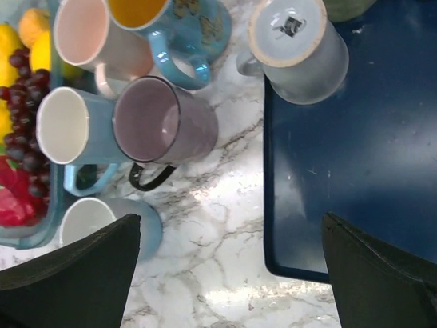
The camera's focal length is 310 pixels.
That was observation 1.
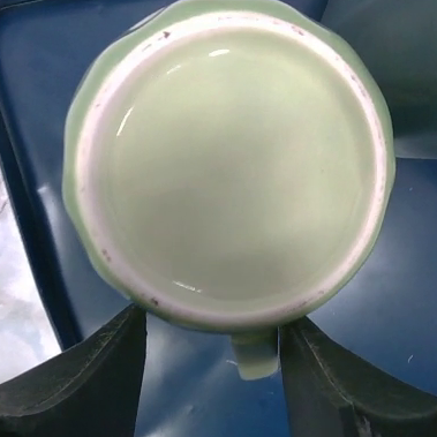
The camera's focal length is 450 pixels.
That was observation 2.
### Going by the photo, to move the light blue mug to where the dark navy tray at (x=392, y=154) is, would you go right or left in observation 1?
right

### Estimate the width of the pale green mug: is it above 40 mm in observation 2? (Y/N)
Y

